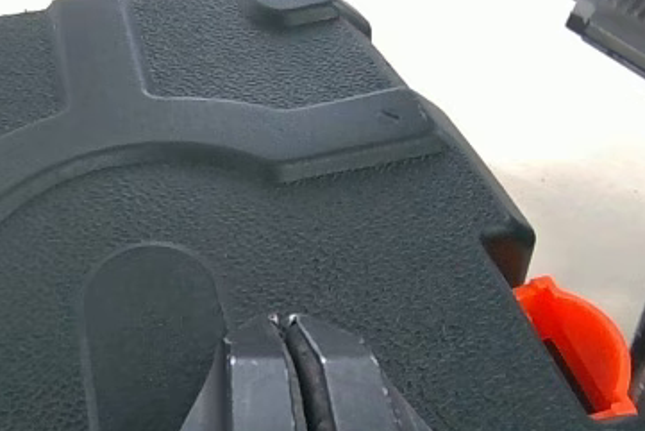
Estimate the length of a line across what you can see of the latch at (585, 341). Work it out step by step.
Real size: about 2.5 cm
Edges: (543, 276), (632, 414)
Size in pixels = sqrt((632 - 543)^2 + (414 - 276)^2) = 164 px
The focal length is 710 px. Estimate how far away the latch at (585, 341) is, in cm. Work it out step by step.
Distance from the camera = focal length * real size / size in pixels = 710 * 2.5 / 164 = 10.8 cm
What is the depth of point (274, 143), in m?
0.13
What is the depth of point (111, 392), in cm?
10.2
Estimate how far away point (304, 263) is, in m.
0.11
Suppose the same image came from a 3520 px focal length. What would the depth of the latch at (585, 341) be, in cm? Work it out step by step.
Distance from the camera = focal length * real size / size in pixels = 3520 * 2.5 / 164 = 53.7 cm
